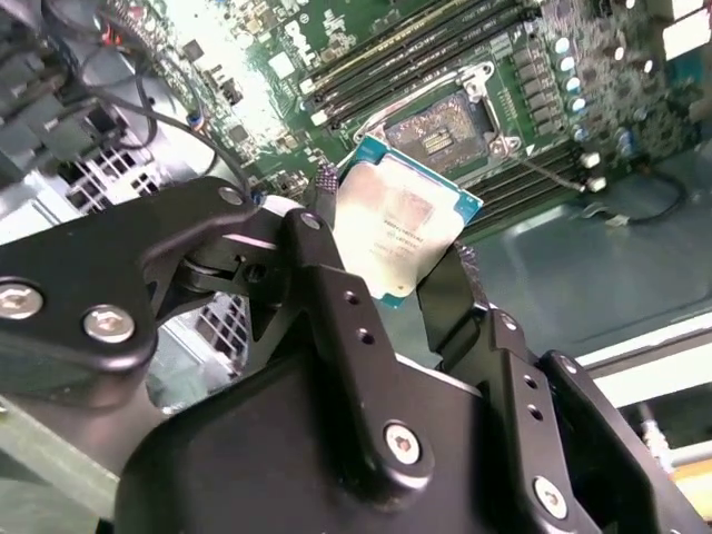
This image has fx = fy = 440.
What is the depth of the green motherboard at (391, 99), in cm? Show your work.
True span ≈ 33.7 cm
Opposite edges: (181, 99), (699, 99)
Span in pixels = 699 − 181 = 518 px
Distance from the camera = focal length × true span / span in pixels = 440 × 33.7 / 518 = 28.6 cm
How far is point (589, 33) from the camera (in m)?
0.272
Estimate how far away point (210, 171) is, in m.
0.344
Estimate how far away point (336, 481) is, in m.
0.061
